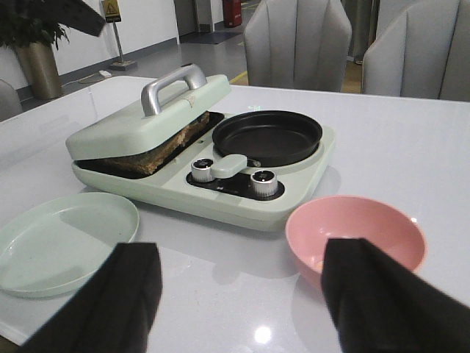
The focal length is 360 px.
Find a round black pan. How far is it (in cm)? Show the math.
Pixel: (275, 137)
Edge pixels: (213, 138), (320, 138)
Size in the image = 320 - 213 = 107 px
Real size ≈ 15.7 cm
Depth = focal length × real size / size in the image = 360 × 15.7 / 107 = 52.8 cm
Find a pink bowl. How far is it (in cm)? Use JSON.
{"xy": [341, 216], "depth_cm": 41.3}
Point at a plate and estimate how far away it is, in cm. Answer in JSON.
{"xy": [54, 245], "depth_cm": 46.4}
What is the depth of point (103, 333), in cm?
6.9
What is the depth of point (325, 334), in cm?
33.4
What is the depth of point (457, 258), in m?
0.398
